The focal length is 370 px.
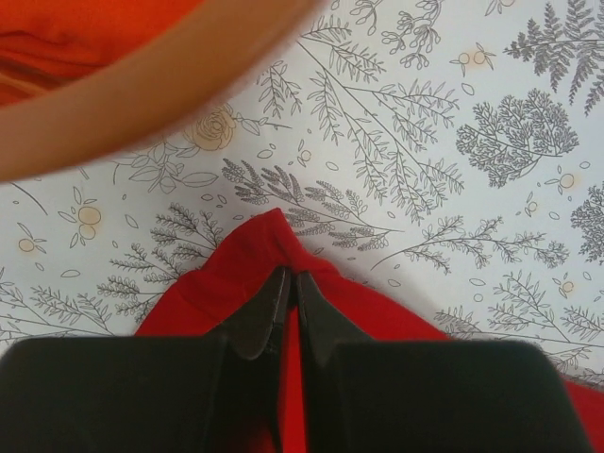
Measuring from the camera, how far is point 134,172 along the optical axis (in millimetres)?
210

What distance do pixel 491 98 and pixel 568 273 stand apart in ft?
0.420

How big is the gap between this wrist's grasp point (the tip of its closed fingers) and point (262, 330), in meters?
0.067

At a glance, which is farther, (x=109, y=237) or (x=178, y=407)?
(x=109, y=237)

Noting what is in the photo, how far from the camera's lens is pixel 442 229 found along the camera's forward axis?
22.9 cm

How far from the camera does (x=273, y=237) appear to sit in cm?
21.1

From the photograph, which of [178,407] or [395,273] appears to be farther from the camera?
[395,273]

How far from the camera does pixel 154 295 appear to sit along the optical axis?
228 mm

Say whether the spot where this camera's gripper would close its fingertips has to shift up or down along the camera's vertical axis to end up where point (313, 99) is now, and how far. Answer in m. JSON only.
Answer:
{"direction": "up", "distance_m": 0.091}

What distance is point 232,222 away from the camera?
0.722 feet

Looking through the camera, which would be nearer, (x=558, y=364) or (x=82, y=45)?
(x=82, y=45)

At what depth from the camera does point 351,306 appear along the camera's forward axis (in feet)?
0.719

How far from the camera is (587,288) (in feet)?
0.806

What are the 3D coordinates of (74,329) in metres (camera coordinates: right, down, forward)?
(-0.138, 0.063, 0.230)

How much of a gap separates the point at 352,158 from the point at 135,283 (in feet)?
0.496

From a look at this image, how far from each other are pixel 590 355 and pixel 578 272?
0.066 m

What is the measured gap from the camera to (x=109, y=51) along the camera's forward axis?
0.154 m

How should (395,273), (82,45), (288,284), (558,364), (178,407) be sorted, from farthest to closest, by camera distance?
(558,364)
(395,273)
(82,45)
(288,284)
(178,407)

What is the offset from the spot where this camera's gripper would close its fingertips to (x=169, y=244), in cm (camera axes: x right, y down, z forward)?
(-7.3, -0.9, 7.2)

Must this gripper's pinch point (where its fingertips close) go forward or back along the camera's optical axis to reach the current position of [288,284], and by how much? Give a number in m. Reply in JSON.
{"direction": "back", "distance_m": 0.026}

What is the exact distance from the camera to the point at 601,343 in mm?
257

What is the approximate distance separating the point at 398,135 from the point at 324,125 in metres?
0.044

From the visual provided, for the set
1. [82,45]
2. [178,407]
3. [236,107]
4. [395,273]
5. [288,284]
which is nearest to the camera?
[178,407]

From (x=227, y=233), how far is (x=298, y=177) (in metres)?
0.054

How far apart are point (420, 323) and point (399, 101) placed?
0.139 meters

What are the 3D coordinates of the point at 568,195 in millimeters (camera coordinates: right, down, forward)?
(172, -21, 229)

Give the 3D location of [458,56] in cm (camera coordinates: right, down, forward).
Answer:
(9.2, -9.8, 20.6)
